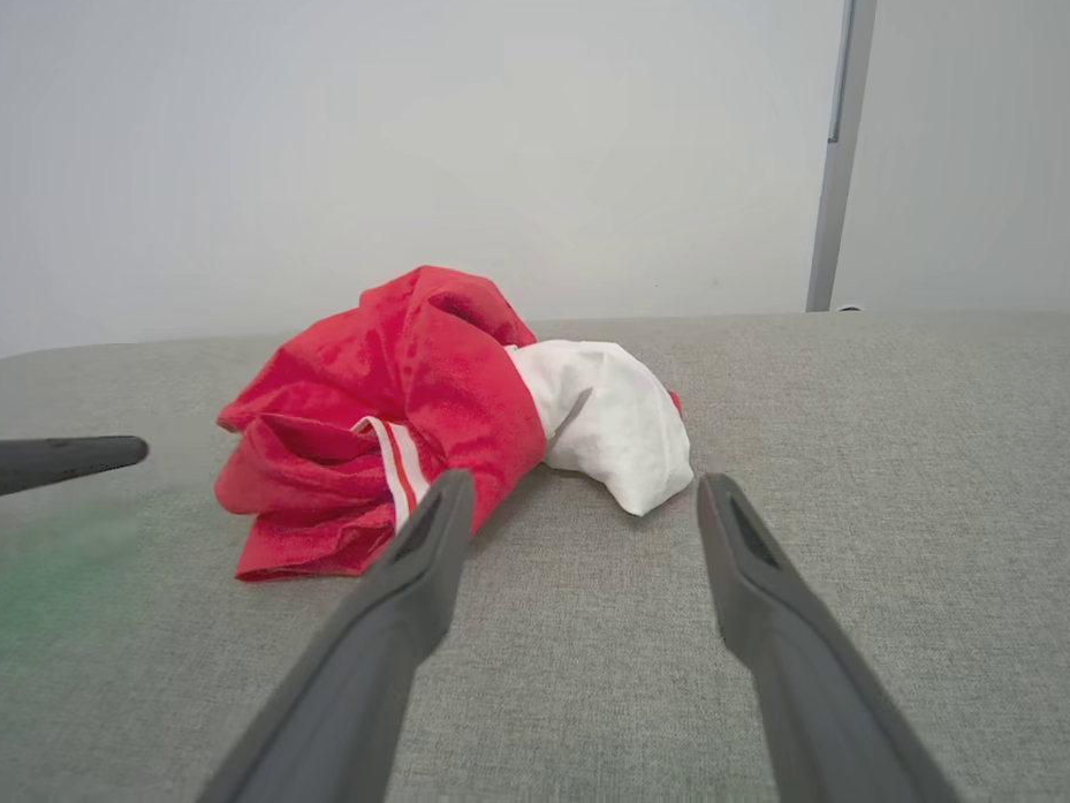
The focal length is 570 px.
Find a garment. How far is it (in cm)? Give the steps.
Position in the image: (417, 387)
Edges: (233, 453), (645, 367)
Span in pixels = sqrt((645 - 233)^2 + (453 - 367)^2) = 421 px
True span: about 17.4 cm
Depth = focal length * true span / span in pixels = 570 * 17.4 / 421 = 23.6 cm
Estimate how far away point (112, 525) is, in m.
0.274
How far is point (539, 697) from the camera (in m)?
0.190
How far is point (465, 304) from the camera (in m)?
0.268
